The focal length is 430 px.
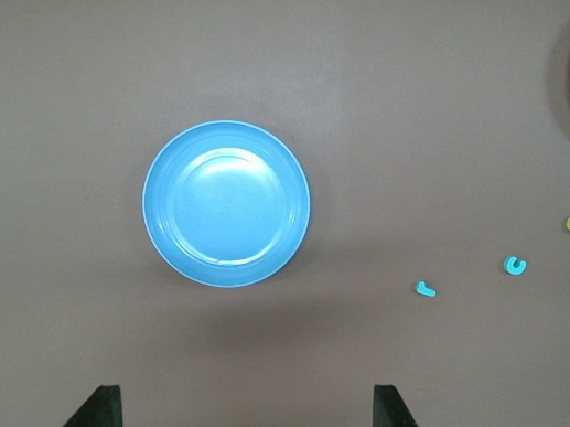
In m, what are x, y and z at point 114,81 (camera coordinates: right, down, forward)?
(-0.203, -0.156, 0.507)

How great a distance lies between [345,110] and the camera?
0.523 metres

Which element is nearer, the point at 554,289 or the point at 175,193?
the point at 175,193

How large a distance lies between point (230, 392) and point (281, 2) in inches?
19.21

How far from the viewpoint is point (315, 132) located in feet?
1.720

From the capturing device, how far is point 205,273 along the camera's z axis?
1.699ft

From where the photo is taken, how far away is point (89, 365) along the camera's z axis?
0.539 metres

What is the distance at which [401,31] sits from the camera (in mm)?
517

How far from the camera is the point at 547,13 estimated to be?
0.523 meters

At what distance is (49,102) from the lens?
50.5 cm

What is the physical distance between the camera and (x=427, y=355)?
560 mm

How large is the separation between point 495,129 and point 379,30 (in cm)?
18.7

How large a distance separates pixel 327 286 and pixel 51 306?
1.159ft

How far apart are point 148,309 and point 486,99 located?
49.5 centimetres

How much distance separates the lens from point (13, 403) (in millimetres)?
539

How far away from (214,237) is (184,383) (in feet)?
0.654

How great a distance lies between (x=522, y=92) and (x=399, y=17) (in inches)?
6.93

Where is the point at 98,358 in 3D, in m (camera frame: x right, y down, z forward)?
(-0.242, 0.187, 0.539)

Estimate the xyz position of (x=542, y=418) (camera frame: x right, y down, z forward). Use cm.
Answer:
(35.4, 28.2, 57.7)

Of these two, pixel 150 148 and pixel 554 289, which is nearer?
pixel 150 148
